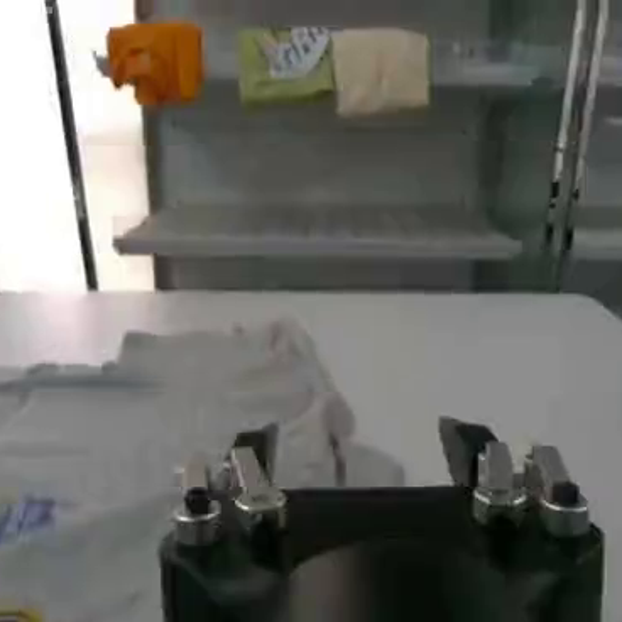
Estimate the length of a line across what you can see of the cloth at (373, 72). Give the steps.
True span ≈ 18.7 cm
Opposite edges: (335, 72), (428, 72)
Apparent span = 428 - 335 = 93 px
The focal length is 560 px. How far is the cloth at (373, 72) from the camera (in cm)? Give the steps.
Distance from the camera = focal length * true span / apparent span = 560 * 18.7 / 93 = 112.6 cm
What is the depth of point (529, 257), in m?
1.22
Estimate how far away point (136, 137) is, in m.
1.69
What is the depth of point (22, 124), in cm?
171.1
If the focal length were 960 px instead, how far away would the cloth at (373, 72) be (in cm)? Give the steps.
Distance from the camera = focal length * true span / apparent span = 960 * 18.7 / 93 = 193.0 cm
